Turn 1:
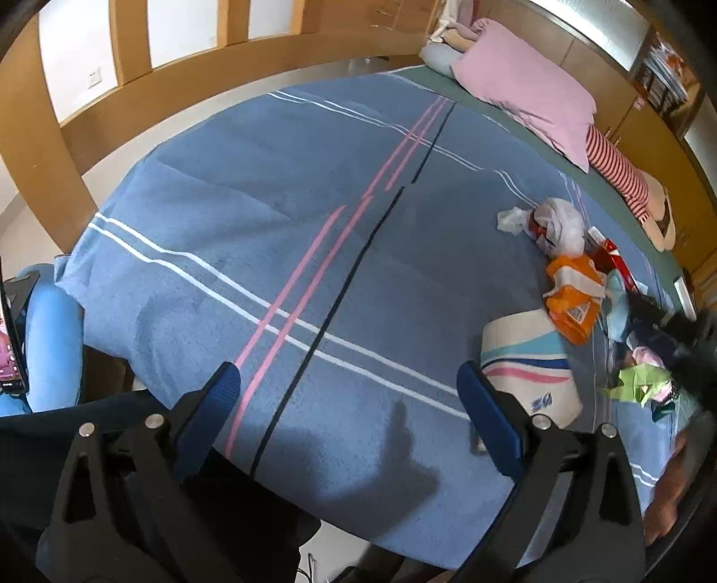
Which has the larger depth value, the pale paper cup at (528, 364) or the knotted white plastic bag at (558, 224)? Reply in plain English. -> The knotted white plastic bag is deeper.
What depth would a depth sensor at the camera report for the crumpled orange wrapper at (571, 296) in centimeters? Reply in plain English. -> Maybe 19.4 cm.
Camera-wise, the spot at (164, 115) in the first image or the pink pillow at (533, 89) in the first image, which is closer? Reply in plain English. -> The spot at (164, 115) in the first image, it seems.
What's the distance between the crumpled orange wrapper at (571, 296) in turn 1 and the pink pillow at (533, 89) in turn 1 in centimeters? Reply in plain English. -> 70.8 cm or so.
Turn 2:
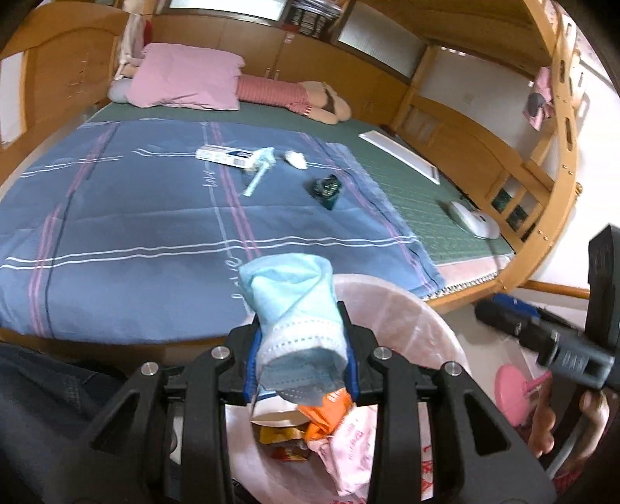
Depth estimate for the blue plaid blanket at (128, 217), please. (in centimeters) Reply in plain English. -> Around 30.8 cm.
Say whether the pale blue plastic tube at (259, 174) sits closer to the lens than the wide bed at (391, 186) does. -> Yes
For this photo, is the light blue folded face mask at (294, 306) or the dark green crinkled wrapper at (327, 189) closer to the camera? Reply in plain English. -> The light blue folded face mask is nearer.
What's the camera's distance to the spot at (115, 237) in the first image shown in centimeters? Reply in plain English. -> 17.3 cm or so.
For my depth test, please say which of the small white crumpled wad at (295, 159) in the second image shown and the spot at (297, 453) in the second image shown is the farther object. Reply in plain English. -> Probably the small white crumpled wad at (295, 159) in the second image shown.
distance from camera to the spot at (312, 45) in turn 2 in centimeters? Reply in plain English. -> Estimated at 111.0 cm.
